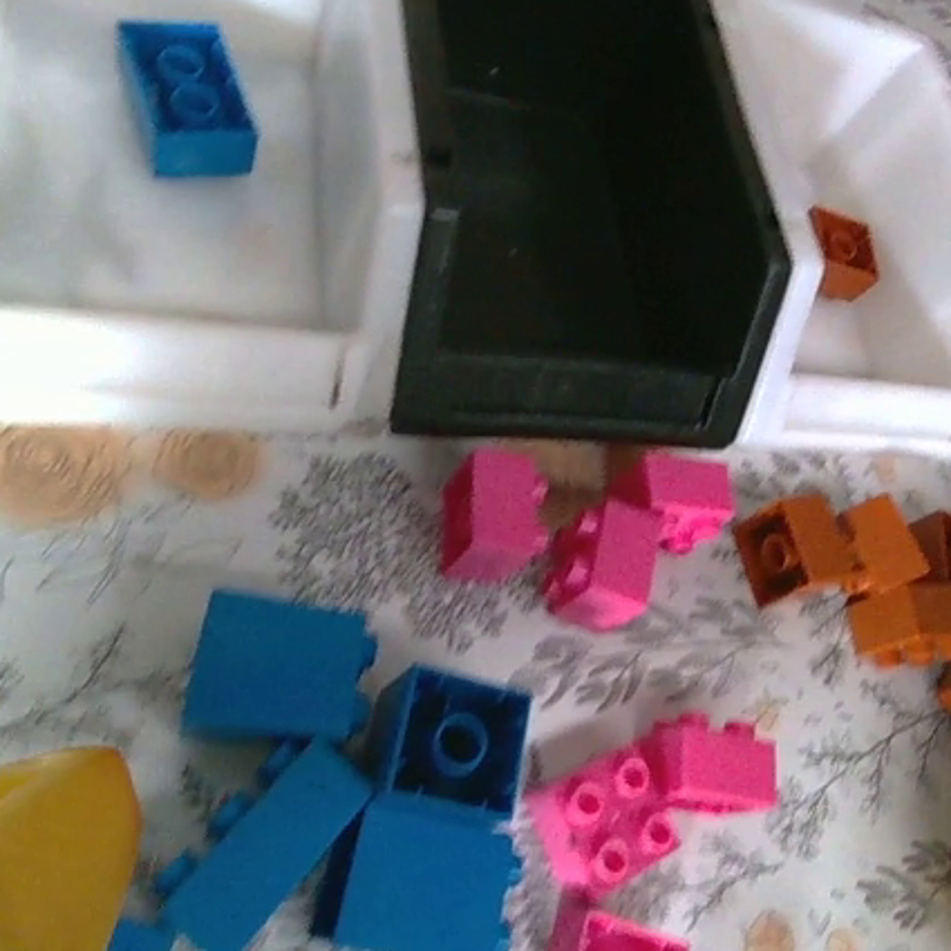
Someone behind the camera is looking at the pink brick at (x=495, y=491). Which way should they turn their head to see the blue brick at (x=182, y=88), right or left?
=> left
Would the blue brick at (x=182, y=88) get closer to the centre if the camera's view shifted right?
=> no
